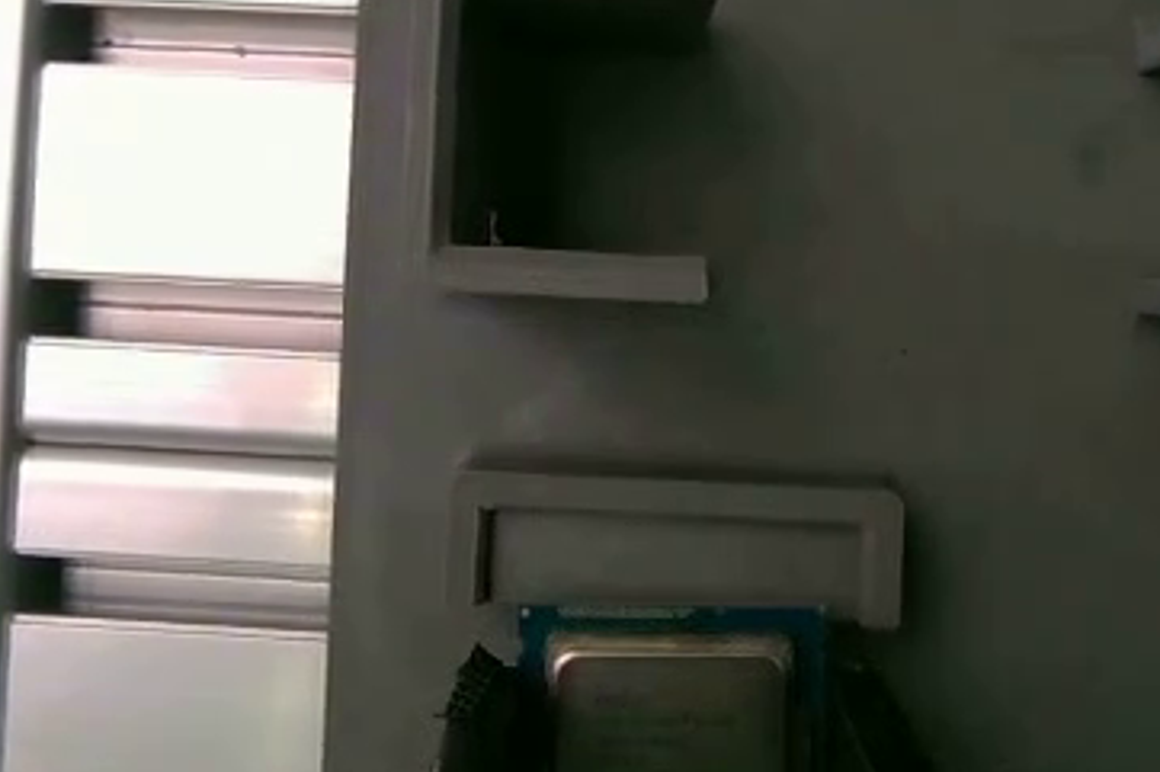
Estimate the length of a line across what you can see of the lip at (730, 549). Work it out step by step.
Actual span ~ 5.8 cm
Endpoints: (451, 536), (902, 557)
Span in the image = sqrt((902 - 451)**2 + (557 - 536)**2) = 451 px
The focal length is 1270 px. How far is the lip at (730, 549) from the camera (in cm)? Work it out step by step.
Distance from the camera = focal length * actual span / span in the image = 1270 * 5.8 / 451 = 16.3 cm
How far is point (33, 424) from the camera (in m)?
0.183
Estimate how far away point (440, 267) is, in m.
0.135
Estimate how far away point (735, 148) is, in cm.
17.4
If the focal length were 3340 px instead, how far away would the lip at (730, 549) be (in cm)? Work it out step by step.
Distance from the camera = focal length * actual span / span in the image = 3340 * 5.8 / 451 = 43.0 cm
